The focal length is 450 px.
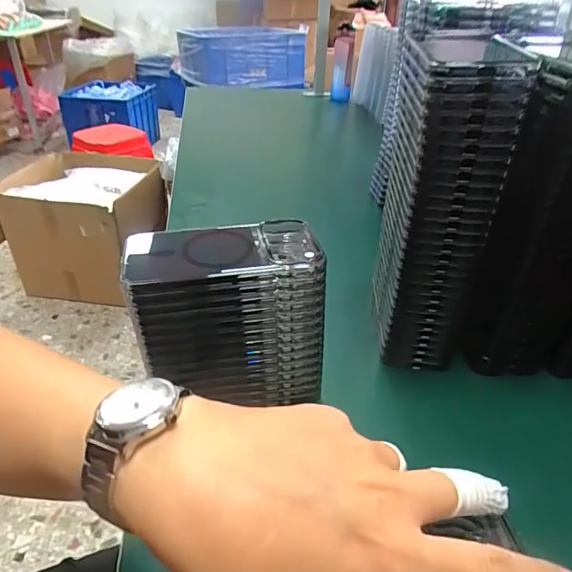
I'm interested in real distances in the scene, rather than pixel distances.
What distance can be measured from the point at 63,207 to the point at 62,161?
579mm

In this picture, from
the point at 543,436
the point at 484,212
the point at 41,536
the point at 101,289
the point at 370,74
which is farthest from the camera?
the point at 101,289

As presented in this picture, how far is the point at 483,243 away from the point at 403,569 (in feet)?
0.96

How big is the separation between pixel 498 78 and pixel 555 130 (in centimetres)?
6.3

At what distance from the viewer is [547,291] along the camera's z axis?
40.5cm

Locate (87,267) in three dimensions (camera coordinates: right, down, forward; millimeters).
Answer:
(-698, -64, 1600)

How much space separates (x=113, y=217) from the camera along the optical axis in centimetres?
153.8

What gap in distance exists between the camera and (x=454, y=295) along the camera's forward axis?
41.4 centimetres

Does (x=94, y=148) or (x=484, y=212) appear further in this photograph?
(x=94, y=148)

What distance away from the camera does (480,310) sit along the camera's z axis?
42.0cm

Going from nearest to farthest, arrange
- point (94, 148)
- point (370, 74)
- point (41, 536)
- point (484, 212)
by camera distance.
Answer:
point (484, 212), point (41, 536), point (370, 74), point (94, 148)

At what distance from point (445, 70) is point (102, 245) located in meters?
1.46

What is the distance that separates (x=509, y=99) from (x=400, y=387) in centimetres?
29.2

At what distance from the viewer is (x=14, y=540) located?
3.437ft

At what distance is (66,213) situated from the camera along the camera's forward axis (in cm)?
153.9

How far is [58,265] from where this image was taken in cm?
161.2

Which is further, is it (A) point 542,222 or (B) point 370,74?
(B) point 370,74

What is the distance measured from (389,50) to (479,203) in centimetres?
103.4

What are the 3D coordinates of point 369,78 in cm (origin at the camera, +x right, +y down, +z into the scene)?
(26.0, -65.0, 142.2)

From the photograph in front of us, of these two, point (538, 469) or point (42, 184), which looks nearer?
point (538, 469)

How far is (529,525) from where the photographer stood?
465 millimetres

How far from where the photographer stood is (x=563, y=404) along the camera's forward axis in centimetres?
45.4

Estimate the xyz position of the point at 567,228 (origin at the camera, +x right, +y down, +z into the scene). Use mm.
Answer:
(231, -47, 373)
